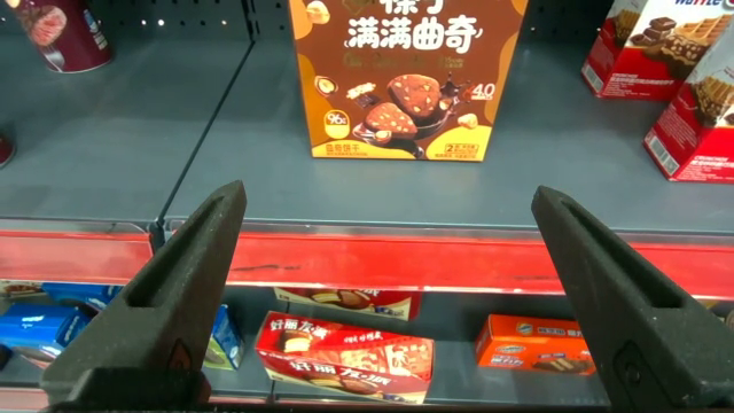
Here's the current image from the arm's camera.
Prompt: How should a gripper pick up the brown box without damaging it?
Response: Grip its sides gently

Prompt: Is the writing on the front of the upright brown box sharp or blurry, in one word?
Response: Sharp

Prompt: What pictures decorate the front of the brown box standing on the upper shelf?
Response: It shows cookies with nuts and splashing chocolate.

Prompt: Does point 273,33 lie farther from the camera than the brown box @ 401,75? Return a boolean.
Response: true

